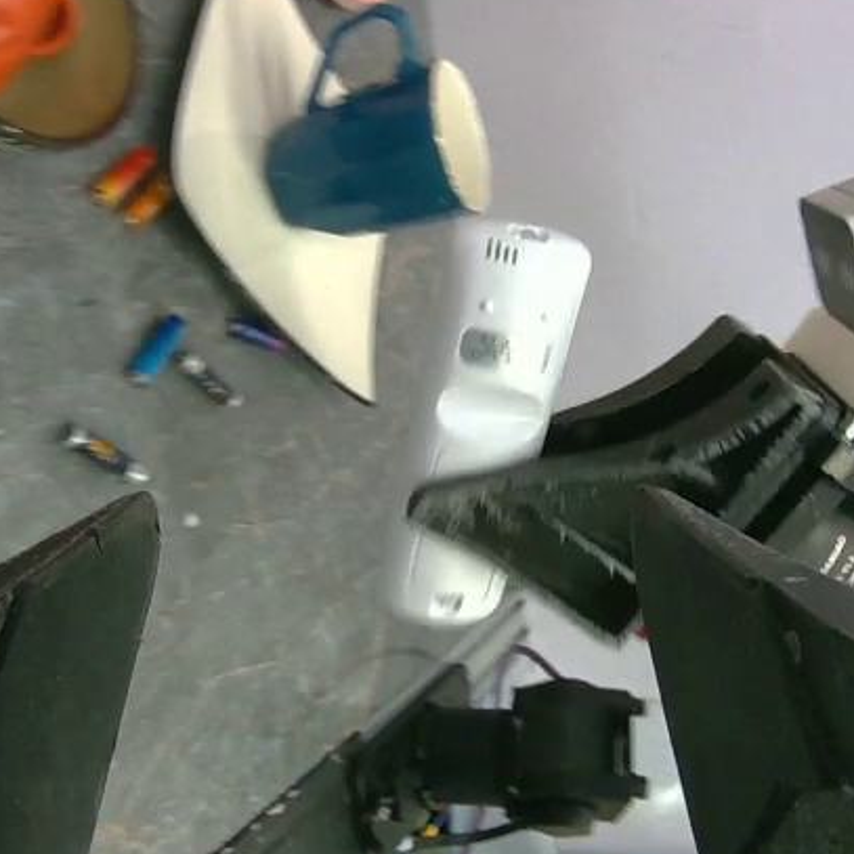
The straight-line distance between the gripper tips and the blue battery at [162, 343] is 249 millimeters.
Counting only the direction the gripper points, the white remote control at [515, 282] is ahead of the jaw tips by 107 millimeters.
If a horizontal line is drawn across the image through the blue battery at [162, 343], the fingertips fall below it.
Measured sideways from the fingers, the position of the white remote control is 36 millimeters to the right.
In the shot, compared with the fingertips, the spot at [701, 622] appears lower.
